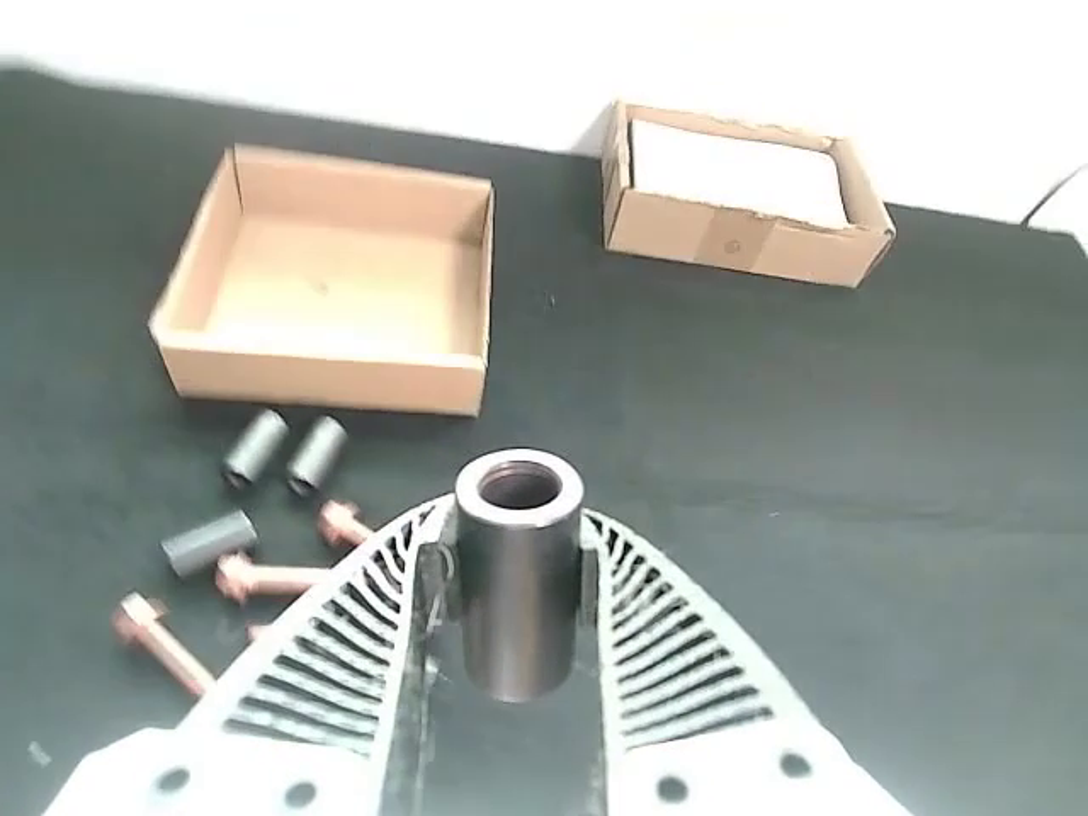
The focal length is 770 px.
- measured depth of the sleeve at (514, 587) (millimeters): 119
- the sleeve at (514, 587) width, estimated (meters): 0.02
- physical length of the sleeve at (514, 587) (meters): 0.04
